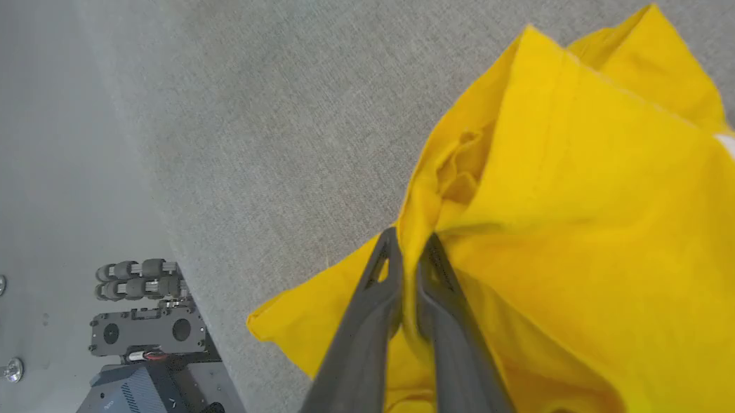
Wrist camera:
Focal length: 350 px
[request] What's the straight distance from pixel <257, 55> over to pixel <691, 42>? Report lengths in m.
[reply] It's about 0.181 meters.
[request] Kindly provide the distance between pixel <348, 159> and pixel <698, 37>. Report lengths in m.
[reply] The distance is about 0.136 meters.
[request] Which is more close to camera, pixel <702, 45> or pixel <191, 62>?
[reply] Pretty sure it's pixel <702, 45>.
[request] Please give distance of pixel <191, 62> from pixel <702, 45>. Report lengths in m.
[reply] The distance is about 0.230 meters.
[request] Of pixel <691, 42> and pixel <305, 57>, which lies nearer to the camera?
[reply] Pixel <691, 42> is closer.
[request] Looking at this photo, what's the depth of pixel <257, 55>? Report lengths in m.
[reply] About 0.174 meters from the camera.
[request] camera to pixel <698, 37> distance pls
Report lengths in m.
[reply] The depth is 0.109 meters.
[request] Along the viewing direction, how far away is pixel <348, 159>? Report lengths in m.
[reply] That's 0.149 meters.
